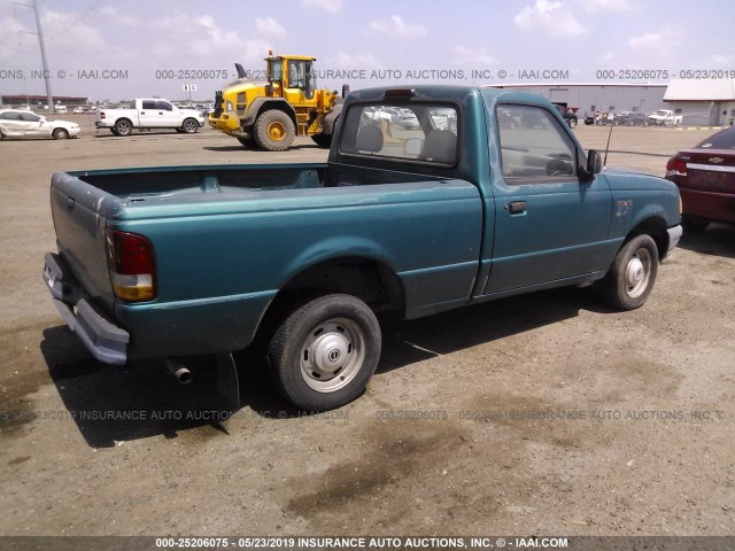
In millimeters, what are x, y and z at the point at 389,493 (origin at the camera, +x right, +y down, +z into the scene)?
(107, 1037, 2852)

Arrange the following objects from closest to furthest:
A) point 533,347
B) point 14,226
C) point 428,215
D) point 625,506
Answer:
point 625,506 → point 428,215 → point 533,347 → point 14,226

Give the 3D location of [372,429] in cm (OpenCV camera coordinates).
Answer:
(3, 88, 342)

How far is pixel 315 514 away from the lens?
2697 mm

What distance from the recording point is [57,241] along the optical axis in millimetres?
4066

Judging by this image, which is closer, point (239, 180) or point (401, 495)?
point (401, 495)

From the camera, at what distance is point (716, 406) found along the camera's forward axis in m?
3.75

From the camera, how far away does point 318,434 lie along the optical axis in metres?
3.36

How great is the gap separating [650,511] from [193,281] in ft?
7.84

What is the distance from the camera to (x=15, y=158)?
680 inches

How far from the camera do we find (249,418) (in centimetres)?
351

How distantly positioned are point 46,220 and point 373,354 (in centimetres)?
693

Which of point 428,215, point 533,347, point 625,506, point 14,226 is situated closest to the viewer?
point 625,506

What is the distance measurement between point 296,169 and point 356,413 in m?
2.30

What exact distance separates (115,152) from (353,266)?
58.6 ft

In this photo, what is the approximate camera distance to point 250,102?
18578 mm

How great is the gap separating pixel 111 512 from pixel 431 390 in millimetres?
2004

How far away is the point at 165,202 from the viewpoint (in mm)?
2795

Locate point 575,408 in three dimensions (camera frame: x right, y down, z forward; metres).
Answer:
(1.29, 0.82, 3.71)

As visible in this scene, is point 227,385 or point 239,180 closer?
point 227,385

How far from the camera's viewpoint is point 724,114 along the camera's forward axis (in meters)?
63.6

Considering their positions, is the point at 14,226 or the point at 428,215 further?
the point at 14,226

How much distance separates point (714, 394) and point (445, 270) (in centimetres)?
197
